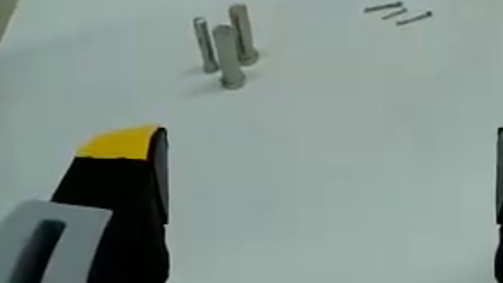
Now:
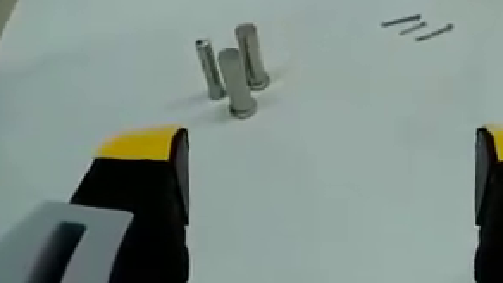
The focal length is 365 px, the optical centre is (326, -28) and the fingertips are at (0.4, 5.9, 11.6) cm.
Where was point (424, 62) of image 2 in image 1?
[407, 48]
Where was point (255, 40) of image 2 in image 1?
[246, 19]
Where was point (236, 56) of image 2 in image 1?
[229, 32]
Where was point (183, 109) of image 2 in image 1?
[179, 81]
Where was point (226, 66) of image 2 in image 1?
[219, 42]
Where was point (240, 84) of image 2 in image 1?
[231, 58]
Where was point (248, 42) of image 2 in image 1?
[240, 21]
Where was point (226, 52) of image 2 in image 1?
[219, 28]
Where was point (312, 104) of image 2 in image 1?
[297, 79]
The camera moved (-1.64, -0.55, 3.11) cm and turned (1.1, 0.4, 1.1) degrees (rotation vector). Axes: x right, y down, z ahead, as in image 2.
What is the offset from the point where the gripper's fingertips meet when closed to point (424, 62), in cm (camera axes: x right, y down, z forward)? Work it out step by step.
Same point in image 1: (407, 48)
Lens distortion: too large to triangulate
Depth ≈ 36.1 cm
Right of the camera ≈ 10.1 cm
Down from the camera ≈ 9.4 cm
From the fingertips = (right, down, depth) - fingertips = (10.1, 9.4, 36.1) - (0.4, 5.9, 11.6) = (9.7, 3.5, 24.5) cm
Between the fingers? no
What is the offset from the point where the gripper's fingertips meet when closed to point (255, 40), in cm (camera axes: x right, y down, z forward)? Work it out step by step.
Same point in image 1: (246, 19)
Lens distortion: small
Corrected for the turn = (246, 19) rotated by (-1.1, -0.4, -1.1) degrees = (244, 28)
Shift in y = 28 - 40 = -12 px
Pixels from centre = 28 - (-28) = 56 px
Depth = (focal length * move down - pixels from centre * move ahead) / shift = (365 * (-0.55) - 56 * 3.11) / (-12) = (-200.75 - 174.16) / (-12) = -374.91 / (-12) = 31.2 cm
Right of the camera ≈ -6.2 cm
Down from the camera ≈ 6.0 cm
From the fingertips = (right, down, depth) - fingertips = (-6.2, 6.0, 31.2) - (0.4, 5.9, 11.6) = (-6.6, 0.1, 19.6) cm
Between the fingers? no
